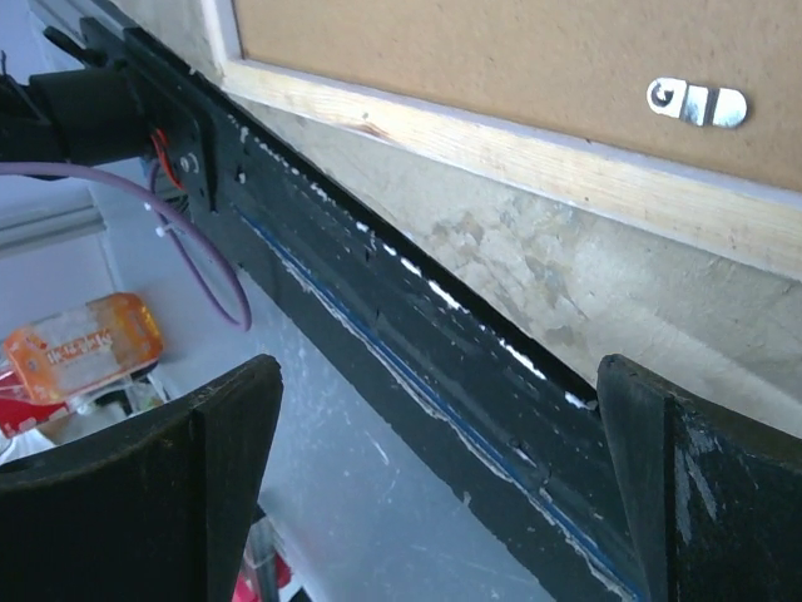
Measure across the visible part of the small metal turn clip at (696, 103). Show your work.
Physical size ≈ 2.4 cm
Opposite edges: (646, 94), (746, 113)
Size in pixels = √((746 - 646)² + (113 - 94)²) = 102 px
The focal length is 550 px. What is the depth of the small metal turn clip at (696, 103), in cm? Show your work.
Distance from the camera = focal length · physical size / size in pixels = 550 · 2.4 / 102 = 12.9 cm
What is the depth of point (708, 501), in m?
0.088
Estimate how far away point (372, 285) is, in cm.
27.0
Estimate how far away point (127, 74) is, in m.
0.373
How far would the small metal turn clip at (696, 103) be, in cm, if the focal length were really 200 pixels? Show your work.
Distance from the camera = focal length · physical size / size in pixels = 200 · 2.4 / 102 = 4.7 cm
